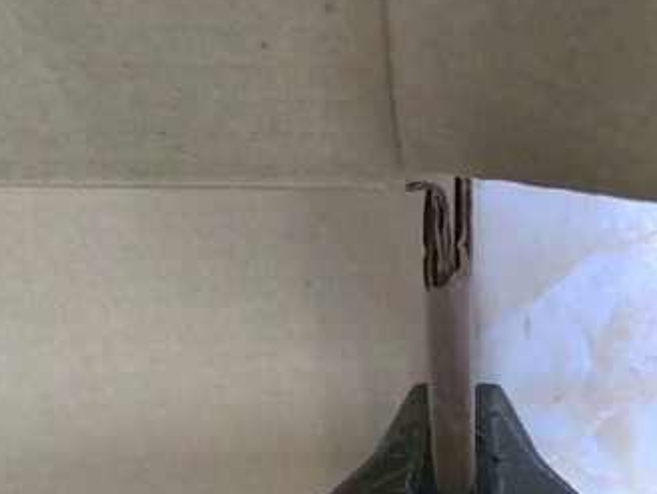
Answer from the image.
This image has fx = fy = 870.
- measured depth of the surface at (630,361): 15.1 centimetres
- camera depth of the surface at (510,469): 10.0 centimetres
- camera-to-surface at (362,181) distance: 14.1 centimetres
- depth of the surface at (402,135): 13.8 centimetres
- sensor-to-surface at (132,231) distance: 15.0 centimetres
